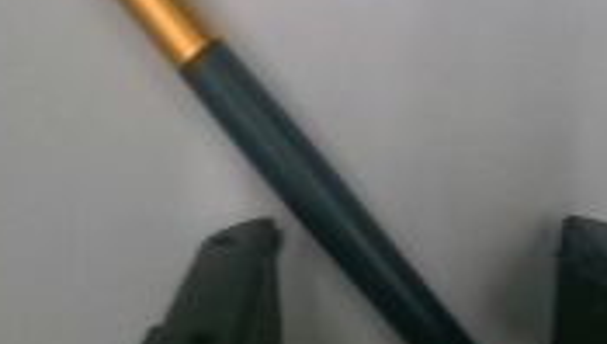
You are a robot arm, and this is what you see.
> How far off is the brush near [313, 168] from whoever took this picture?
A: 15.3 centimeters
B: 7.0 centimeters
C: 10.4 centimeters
C: 10.4 centimeters
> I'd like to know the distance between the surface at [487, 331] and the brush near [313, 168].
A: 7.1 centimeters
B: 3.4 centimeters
B: 3.4 centimeters
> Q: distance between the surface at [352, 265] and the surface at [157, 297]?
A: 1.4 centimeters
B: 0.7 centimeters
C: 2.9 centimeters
C: 2.9 centimeters
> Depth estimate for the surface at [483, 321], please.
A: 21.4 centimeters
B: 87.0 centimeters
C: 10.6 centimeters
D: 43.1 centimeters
C: 10.6 centimeters
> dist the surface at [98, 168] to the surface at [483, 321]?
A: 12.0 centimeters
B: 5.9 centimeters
B: 5.9 centimeters
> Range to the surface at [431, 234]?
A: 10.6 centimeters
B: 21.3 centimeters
A: 10.6 centimeters
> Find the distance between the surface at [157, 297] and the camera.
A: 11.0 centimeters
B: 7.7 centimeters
A: 11.0 centimeters
